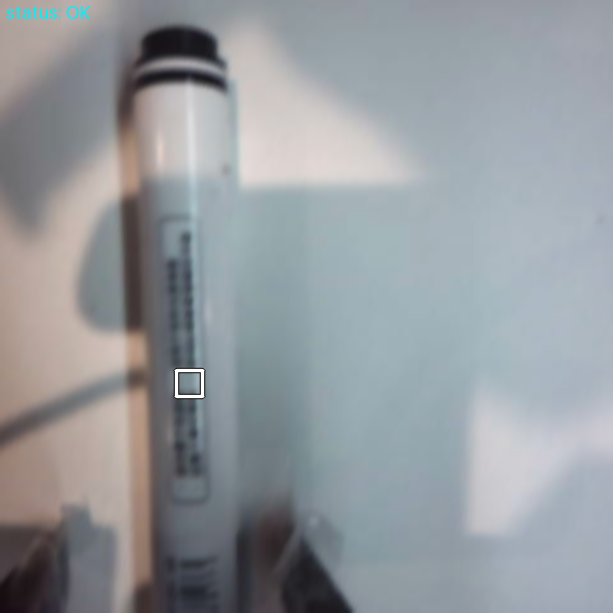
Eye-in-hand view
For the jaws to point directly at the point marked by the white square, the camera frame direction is up.
